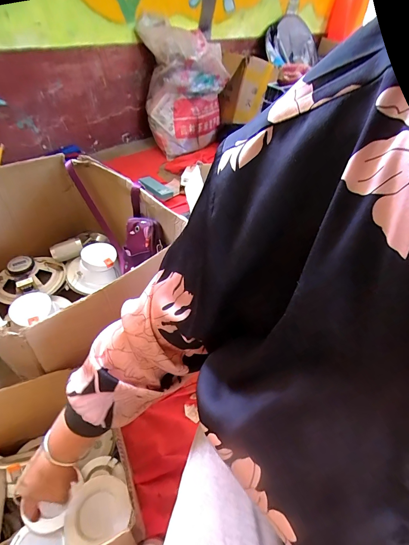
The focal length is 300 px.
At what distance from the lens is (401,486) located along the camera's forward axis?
0.165 m

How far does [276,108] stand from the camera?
0.584 ft

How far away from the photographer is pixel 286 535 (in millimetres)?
192

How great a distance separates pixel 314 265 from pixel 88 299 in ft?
1.376

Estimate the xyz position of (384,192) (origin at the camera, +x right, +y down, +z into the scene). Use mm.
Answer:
(86, -38, 142)

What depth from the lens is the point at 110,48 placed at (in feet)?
5.062

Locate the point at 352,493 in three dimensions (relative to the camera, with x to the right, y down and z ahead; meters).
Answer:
(0.088, 0.131, 0.176)

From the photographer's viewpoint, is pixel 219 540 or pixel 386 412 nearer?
pixel 386 412

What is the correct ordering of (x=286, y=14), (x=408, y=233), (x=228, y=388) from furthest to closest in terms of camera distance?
1. (x=286, y=14)
2. (x=228, y=388)
3. (x=408, y=233)

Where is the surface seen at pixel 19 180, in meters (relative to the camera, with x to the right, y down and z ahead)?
(-0.527, -0.263, 0.848)

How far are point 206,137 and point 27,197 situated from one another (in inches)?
49.11

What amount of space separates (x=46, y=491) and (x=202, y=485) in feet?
0.855

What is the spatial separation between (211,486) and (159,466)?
0.433 meters

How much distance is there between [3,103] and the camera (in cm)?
149.9

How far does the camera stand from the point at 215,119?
185.6 cm

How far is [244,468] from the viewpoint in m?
0.208

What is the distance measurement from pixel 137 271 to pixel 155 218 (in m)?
0.260

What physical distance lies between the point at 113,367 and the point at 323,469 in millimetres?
251

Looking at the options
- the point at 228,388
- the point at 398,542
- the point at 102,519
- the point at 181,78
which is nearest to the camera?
the point at 398,542

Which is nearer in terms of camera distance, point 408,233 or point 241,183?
point 408,233

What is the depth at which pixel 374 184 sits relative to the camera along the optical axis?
0.473ft

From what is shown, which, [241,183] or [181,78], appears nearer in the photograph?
[241,183]

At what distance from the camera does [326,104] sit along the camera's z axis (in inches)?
6.30
